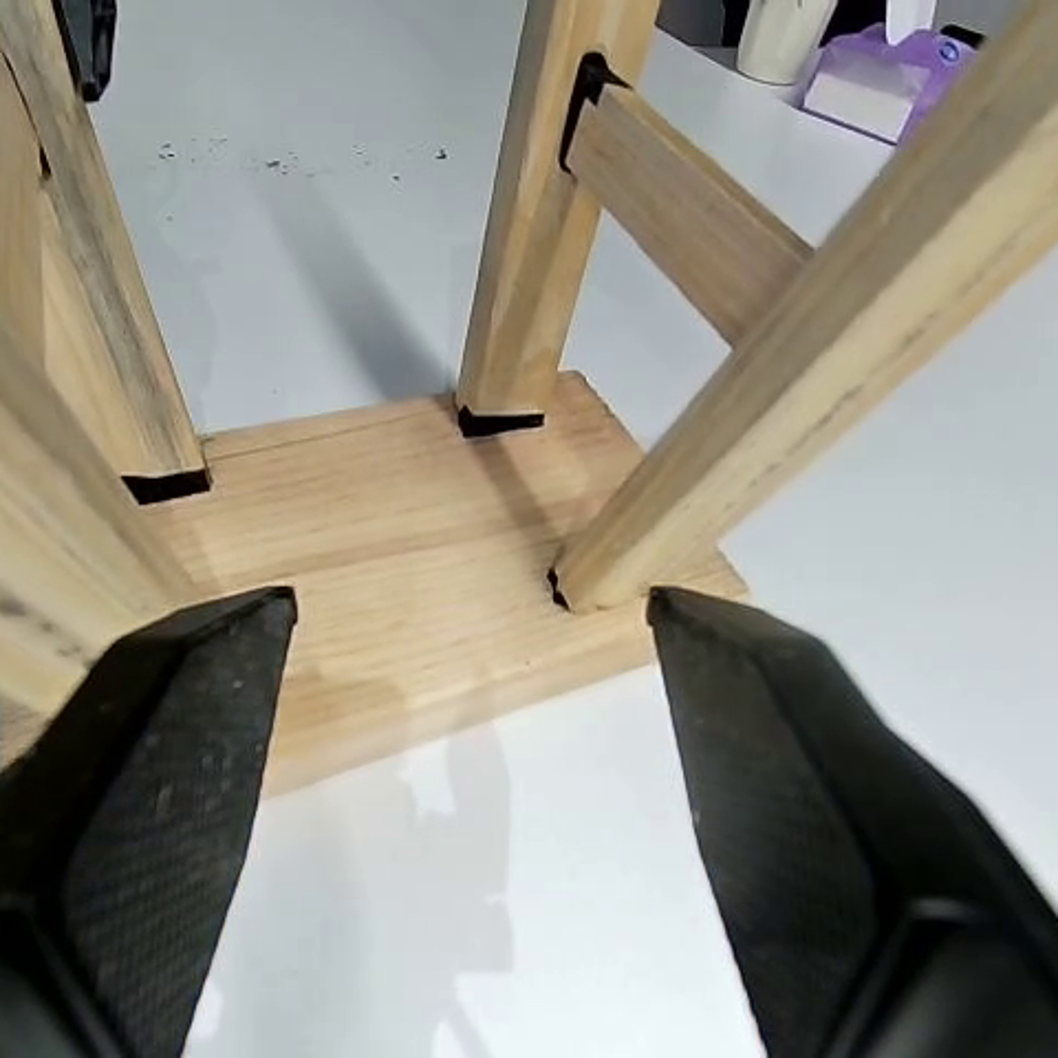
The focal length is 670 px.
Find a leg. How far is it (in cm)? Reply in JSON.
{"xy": [541, 225], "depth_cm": 21.4}
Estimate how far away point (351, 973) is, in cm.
16.9
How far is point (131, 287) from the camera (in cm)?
20.1
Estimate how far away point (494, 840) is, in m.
0.192
